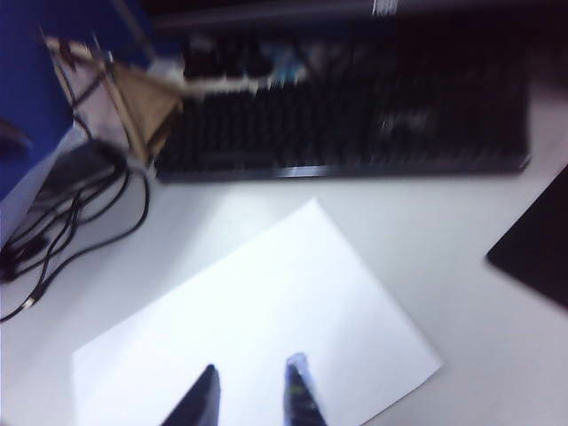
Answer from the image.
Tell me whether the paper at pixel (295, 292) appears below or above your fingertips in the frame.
above

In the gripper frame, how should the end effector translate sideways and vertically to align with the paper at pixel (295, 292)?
right by 1.0cm; down by 18.1cm

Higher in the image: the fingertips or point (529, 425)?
the fingertips

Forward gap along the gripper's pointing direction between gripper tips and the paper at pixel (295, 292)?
22.2cm

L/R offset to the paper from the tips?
right by 1.0cm

